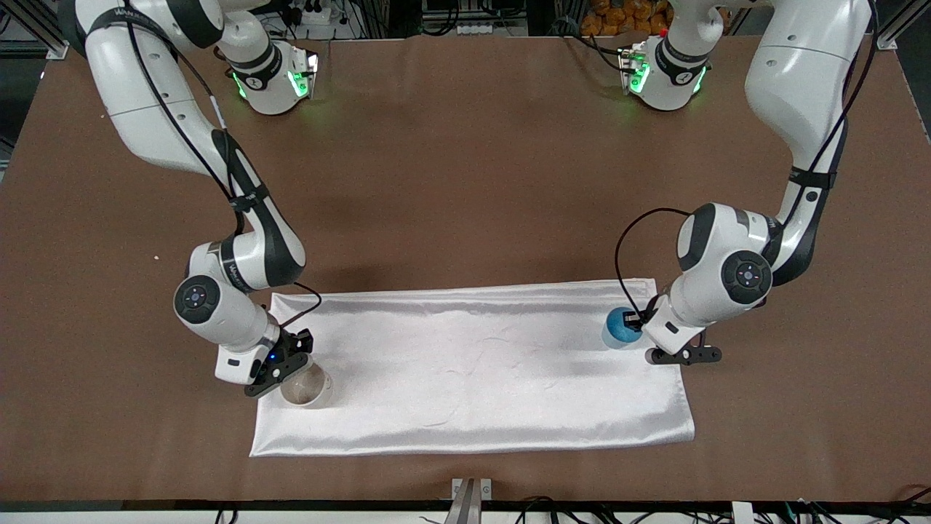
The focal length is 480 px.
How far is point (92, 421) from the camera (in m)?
1.01
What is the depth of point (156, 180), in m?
1.22
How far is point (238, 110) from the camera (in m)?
1.29
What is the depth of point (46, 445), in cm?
100.0
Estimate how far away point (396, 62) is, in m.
1.32
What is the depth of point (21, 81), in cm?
235.7
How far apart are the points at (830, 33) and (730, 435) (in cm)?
76.0
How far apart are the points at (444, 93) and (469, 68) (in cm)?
10.4
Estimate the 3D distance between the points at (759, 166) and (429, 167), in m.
0.83
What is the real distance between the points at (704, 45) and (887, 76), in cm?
65.6
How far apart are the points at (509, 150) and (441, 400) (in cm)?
63.4
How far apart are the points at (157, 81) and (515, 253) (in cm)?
75.4
